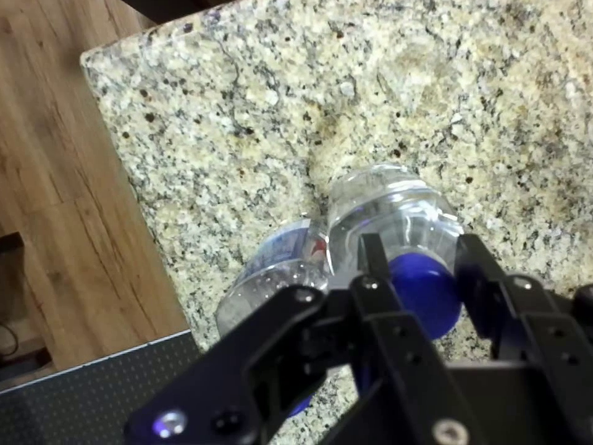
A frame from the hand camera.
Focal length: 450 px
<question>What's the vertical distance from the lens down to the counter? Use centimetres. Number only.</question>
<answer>34.2</answer>
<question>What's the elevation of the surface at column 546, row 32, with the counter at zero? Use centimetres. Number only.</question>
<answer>0.0</answer>
